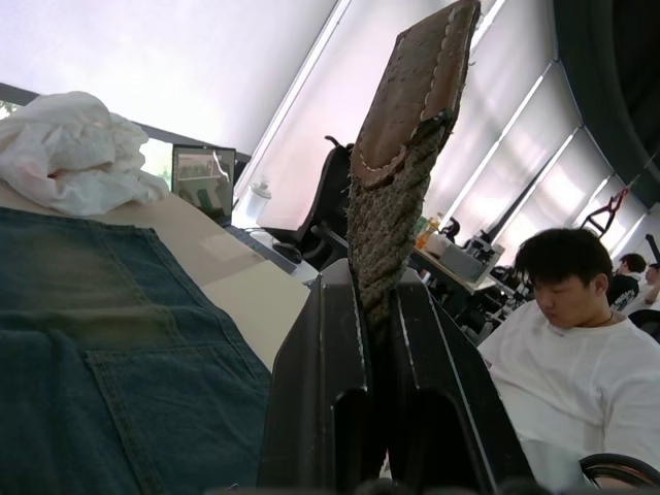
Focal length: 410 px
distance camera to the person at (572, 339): 1019 millimeters
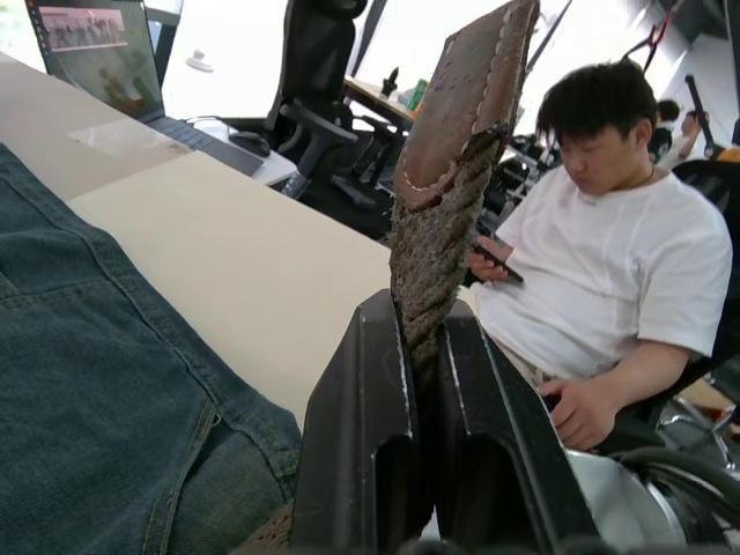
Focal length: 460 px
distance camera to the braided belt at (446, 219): 73 millimeters
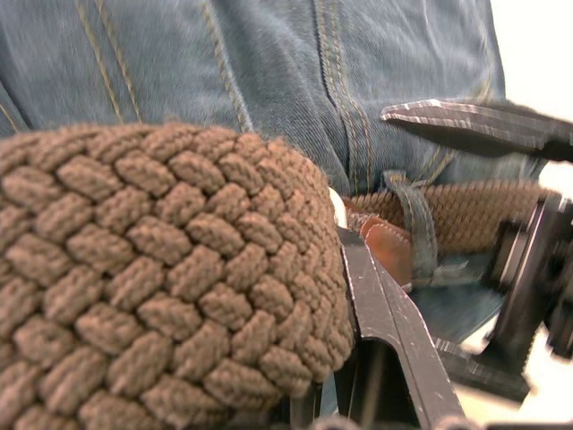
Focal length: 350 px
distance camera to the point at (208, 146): 52 millimeters
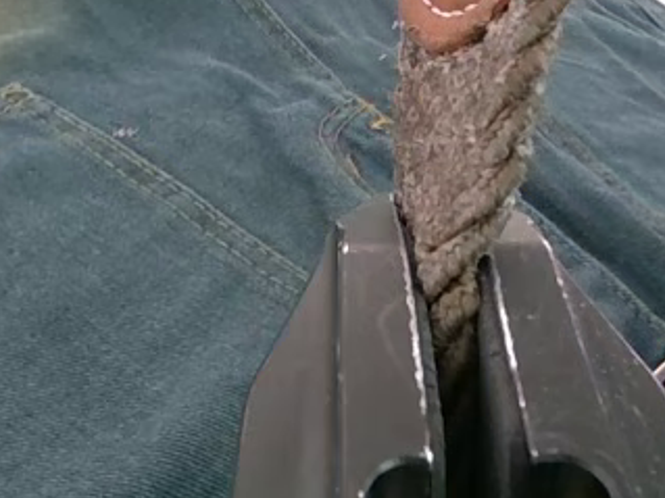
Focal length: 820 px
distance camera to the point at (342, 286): 71 millimeters
